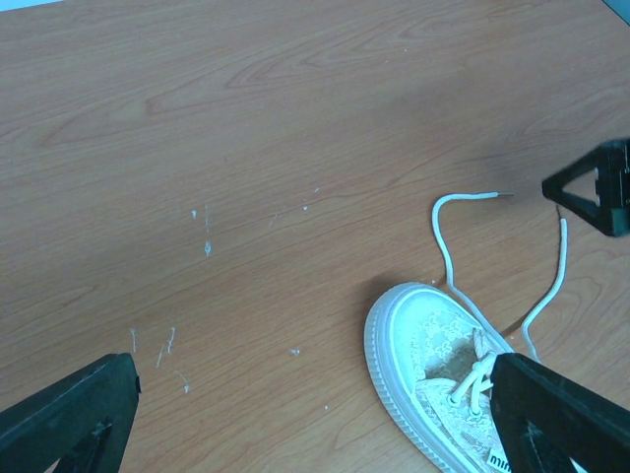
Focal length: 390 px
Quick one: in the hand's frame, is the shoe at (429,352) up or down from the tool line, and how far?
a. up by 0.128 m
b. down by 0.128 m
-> b.
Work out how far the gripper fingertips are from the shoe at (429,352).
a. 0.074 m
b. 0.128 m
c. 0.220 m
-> c.
